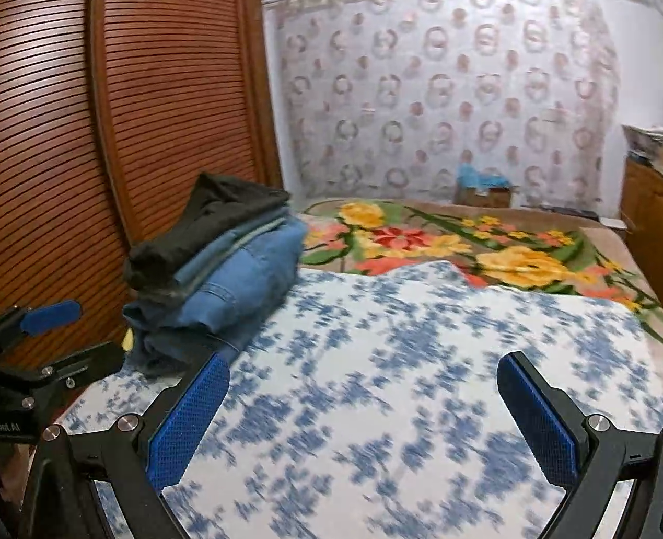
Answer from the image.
- For the log: distance between the bright flowered blanket at 470,240 and the sheet at 418,377?
A: 89.0 cm B: 128.4 cm
- A
- Which one is closer to the lens, the surface at 307,19 or the bright flowered blanket at 470,240, in this image?
A: the surface at 307,19 B: the bright flowered blanket at 470,240
- B
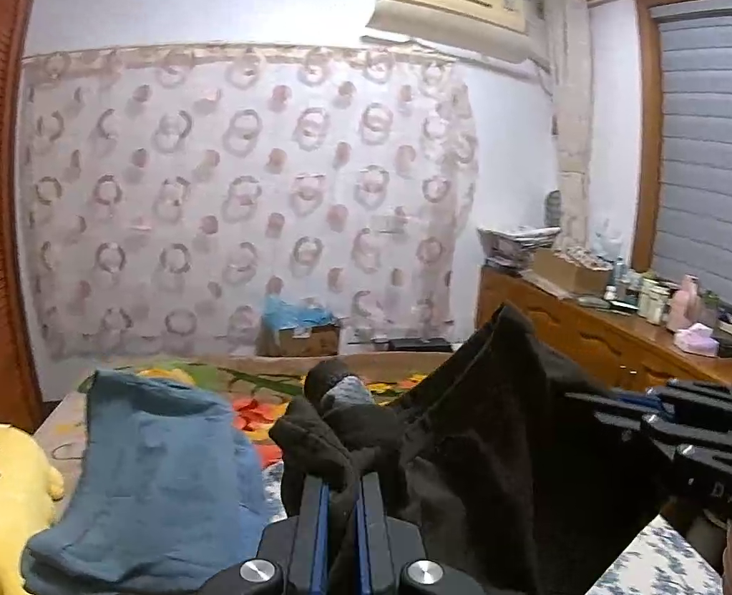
- For the log: distance between the wooden counter at 603,328 and the surface at 536,194?
A: 104.2 cm B: 50.9 cm C: 24.9 cm D: 213.2 cm
- A
- Which one is closer to the lens, the surface at 536,194 or the wooden counter at 603,328, in this image?
A: the wooden counter at 603,328 B: the surface at 536,194
- A
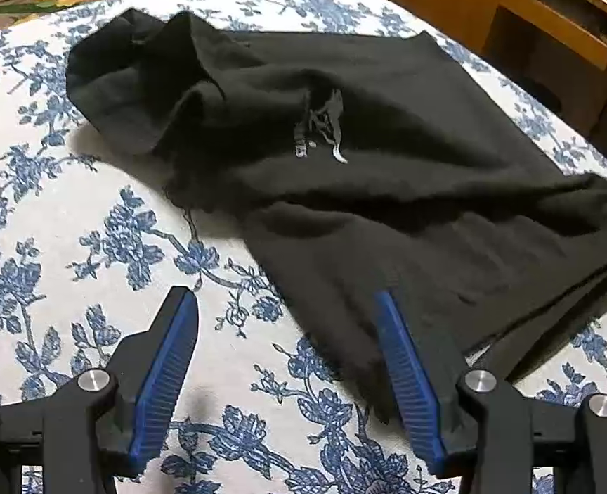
- For the log: distance between the surface at 383,473 and the surface at 138,488?
A: 4.7 cm B: 2.8 cm C: 8.1 cm D: 14.0 cm
- C
- Which one is closer to the lens, the surface at 192,439 or the surface at 137,455, in this image?
A: the surface at 137,455 B: the surface at 192,439
- A
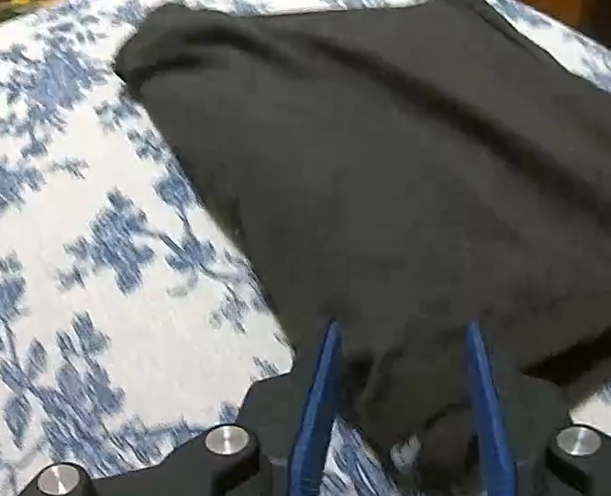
- For the log: distance between the surface at 561,424 and the surface at 261,449?
A: 2.8 cm B: 4.8 cm C: 8.3 cm
- B
- Which one is closer to the lens, the surface at 79,50 or the surface at 253,232, in this image?
A: the surface at 253,232 B: the surface at 79,50
- A
